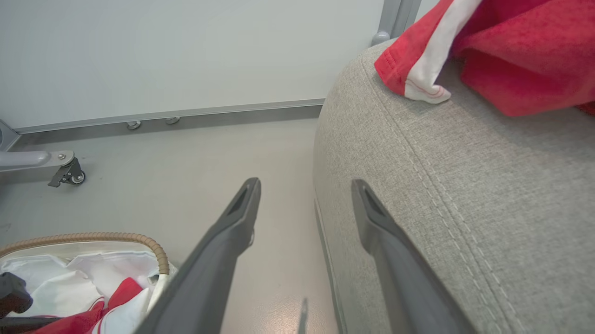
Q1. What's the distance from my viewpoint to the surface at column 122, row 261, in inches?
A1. About 13.1 inches from the camera.

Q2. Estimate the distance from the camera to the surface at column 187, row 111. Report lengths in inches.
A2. Approximately 22.9 inches.

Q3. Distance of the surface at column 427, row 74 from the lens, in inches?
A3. I'd say 5.8 inches.

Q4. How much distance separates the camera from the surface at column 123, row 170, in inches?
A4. The camera is 22.1 inches from the surface at column 123, row 170.

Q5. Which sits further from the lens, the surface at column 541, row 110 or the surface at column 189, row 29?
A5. The surface at column 189, row 29 is farther.

